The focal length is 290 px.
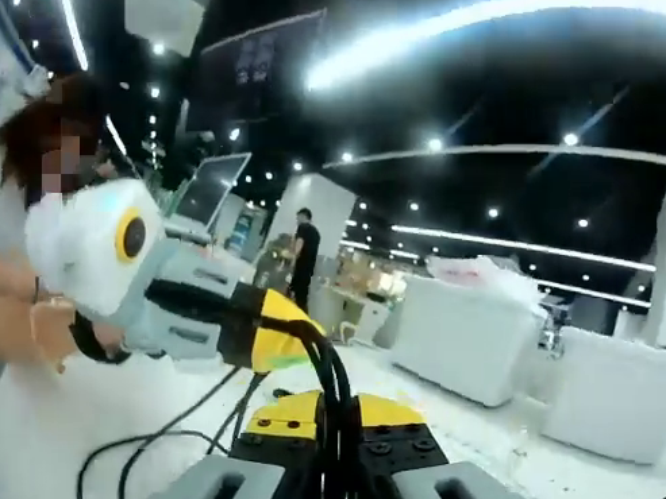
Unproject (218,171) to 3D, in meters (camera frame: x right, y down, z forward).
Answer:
(-0.358, -0.242, 0.816)

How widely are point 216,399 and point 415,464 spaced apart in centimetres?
33.7

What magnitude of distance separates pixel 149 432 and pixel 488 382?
67.6cm

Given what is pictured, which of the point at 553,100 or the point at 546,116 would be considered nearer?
the point at 553,100

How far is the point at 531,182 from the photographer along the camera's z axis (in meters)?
3.043

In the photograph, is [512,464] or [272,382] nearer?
[512,464]

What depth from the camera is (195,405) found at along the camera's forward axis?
0.274 meters

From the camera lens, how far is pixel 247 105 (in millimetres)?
771

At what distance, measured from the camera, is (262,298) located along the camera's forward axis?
18.2 cm

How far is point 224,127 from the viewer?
0.848 meters

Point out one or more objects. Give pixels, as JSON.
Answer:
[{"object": "cable", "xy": [335, 370]}]

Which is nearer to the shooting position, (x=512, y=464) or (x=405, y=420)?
(x=405, y=420)

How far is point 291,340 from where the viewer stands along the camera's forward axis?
0.551ft

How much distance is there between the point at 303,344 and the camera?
0.167 m

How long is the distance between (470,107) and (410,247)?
132.15 inches

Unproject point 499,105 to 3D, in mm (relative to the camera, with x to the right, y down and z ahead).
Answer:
(1609, -1433, 2199)

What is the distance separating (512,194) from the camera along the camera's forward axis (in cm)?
350.5

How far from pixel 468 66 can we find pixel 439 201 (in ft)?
9.626
